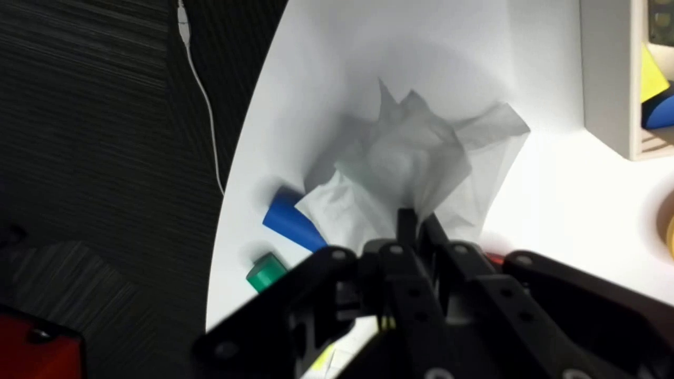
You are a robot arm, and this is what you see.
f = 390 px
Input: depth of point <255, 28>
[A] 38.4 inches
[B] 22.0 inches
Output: [A]
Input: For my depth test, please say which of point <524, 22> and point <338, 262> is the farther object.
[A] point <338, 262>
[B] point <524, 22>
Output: [B]
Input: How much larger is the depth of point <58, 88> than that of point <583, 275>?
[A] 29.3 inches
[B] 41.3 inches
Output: [B]
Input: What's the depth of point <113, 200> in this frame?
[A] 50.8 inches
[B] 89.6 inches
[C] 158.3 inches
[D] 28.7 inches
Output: [A]
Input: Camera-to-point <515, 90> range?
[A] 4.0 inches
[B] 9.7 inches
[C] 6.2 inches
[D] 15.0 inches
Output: [B]
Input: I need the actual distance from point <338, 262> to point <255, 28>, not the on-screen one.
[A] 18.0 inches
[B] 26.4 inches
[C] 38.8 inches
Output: [C]
